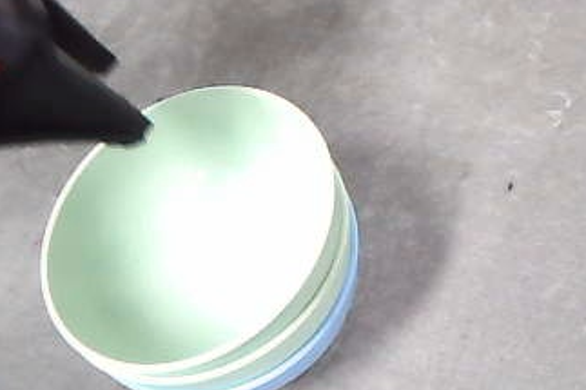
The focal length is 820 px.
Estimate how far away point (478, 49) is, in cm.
45.3
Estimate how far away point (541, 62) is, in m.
0.440
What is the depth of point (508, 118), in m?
0.430
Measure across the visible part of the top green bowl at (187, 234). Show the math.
Actual size: about 13.3 cm
Edges: (58, 330), (318, 135)
Size in the image = sqrt((318 - 58)^2 + (330 - 135)^2) = 325 px
